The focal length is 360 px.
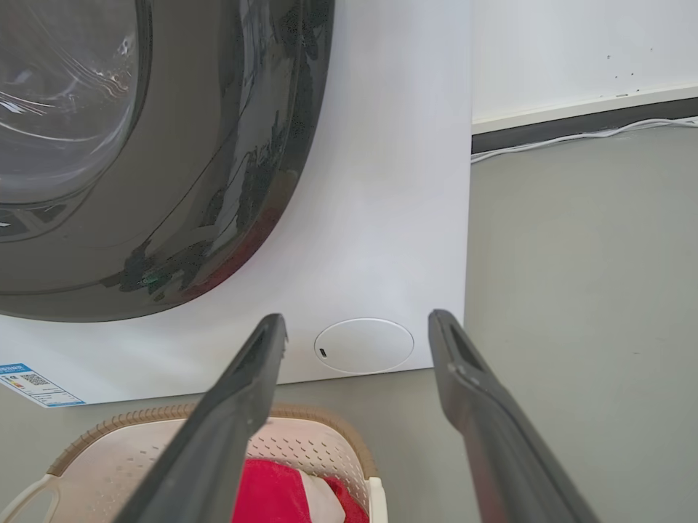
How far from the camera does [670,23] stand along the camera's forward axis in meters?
0.519

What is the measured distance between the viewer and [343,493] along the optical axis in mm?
322

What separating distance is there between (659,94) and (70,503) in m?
0.990

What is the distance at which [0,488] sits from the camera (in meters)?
0.449

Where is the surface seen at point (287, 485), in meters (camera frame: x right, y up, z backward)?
(-0.058, -0.214, -0.334)

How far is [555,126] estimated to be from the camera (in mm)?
631

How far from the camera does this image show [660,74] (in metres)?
0.575

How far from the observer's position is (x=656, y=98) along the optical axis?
598mm

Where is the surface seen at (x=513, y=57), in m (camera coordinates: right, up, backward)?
(0.262, 0.324, -0.553)

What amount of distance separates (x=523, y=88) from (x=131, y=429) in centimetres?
72.1

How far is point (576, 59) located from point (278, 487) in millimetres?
729

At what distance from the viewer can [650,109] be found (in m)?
0.611

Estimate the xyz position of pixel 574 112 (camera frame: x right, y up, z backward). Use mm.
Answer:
(400, 265, -616)

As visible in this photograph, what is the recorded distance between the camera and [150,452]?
0.345 meters

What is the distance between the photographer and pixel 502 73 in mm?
571
